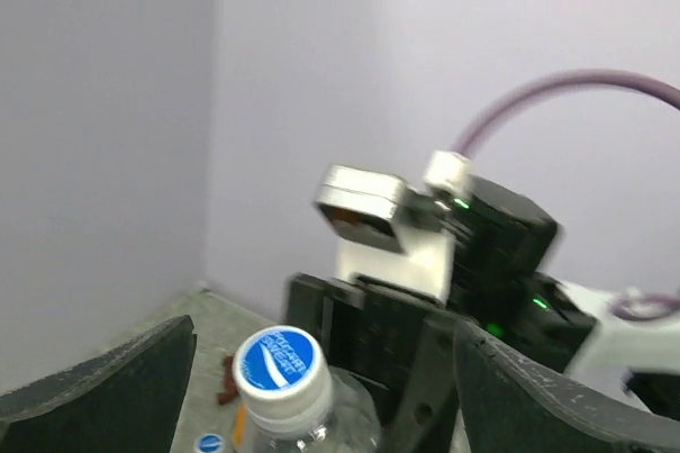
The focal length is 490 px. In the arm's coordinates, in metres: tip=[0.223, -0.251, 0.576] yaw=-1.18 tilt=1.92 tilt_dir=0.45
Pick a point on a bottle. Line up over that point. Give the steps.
Bottle: pixel (313, 426)
Spot straight below the gripper: (315, 369)
Offset right in the picture ≈ 0.003 m
Offset up in the picture ≈ -0.004 m
Picture right, in the arm's axes = (cos(yaw), sin(yaw)) = (cos(-1.18), sin(-1.18)) = (0.381, -0.925)
Picture up, in the arm's axes = (-sin(yaw), cos(yaw)) = (0.925, 0.381)
Move = offset right · picture right + offset up · picture up = 0.003 · (0.381, -0.925) + (-0.004) · (0.925, 0.381) = (-0.003, -0.004) m
Goal = tip + move = (0.223, -0.251) + (-0.003, -0.004) = (0.220, -0.255) m
Distance to move = √((-0.003)² + (-0.004)²) = 0.005 m
Already lined up (within 0.02 m)? 0.005 < 0.02, so yes
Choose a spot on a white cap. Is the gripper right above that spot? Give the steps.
White cap: pixel (279, 368)
Spot straight below the gripper: (315, 369)
Offset right in the picture ≈ -0.011 m
Offset up in the picture ≈ 0.000 m
Picture right, in the arm's axes = (cos(yaw), sin(yaw)) = (cos(-1.18), sin(-1.18)) = (0.381, -0.925)
Picture up, in the arm's axes = (-sin(yaw), cos(yaw)) = (0.925, 0.381)
Move = offset right · picture right + offset up · picture up = -0.011 · (0.381, -0.925) + 0.000 · (0.925, 0.381) = (-0.004, 0.010) m
Goal = tip + move = (0.223, -0.251) + (-0.004, 0.010) = (0.219, -0.241) m
Distance to move = √((-0.004)² + 0.010²) = 0.011 m
Lined up (within 0.02 m)? 0.011 < 0.02, so yes
